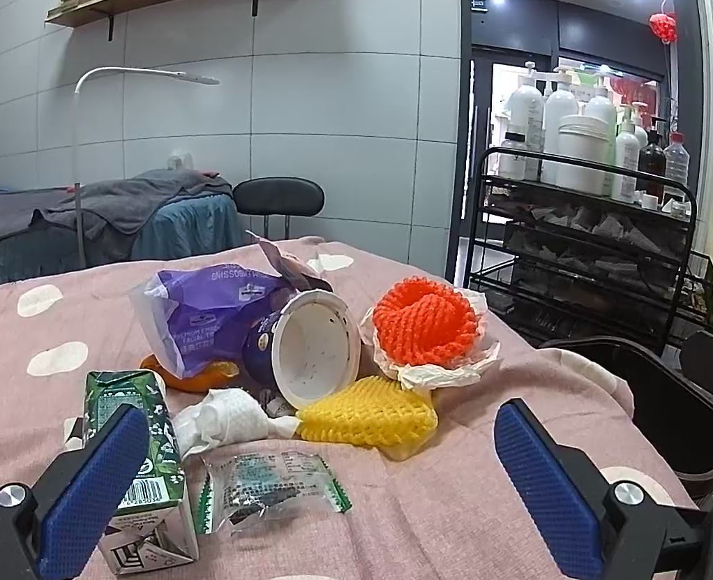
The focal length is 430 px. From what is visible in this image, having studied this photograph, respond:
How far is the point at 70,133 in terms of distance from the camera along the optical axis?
1.533 metres

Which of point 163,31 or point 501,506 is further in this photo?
point 163,31

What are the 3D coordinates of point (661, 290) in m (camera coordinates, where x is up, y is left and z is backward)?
(-0.004, -0.572, -0.653)

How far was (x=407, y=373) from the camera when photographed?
276 millimetres

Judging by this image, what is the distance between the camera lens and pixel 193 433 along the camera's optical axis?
224mm

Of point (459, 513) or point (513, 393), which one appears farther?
point (513, 393)

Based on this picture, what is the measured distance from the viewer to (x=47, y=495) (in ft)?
0.200

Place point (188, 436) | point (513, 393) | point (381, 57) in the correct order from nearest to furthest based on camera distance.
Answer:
point (188, 436) → point (513, 393) → point (381, 57)

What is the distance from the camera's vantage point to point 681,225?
59.2 cm

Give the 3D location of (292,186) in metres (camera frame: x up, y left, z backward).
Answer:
(0.344, 0.210, -1.387)

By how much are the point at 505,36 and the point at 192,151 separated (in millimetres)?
3742

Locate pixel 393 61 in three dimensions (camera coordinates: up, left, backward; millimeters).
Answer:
(765, -137, -1293)

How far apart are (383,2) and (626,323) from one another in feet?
4.030

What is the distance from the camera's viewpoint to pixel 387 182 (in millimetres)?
1439

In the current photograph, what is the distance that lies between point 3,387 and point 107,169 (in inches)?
62.98

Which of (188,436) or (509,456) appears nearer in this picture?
(509,456)

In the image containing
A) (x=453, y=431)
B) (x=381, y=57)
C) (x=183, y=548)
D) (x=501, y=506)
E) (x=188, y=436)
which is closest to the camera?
(x=183, y=548)

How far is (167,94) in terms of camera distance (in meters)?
1.426

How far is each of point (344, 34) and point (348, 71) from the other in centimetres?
13.8

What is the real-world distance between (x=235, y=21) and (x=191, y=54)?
0.697ft

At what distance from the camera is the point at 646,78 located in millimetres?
3619

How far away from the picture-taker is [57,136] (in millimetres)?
1544

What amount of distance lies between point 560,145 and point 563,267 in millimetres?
252
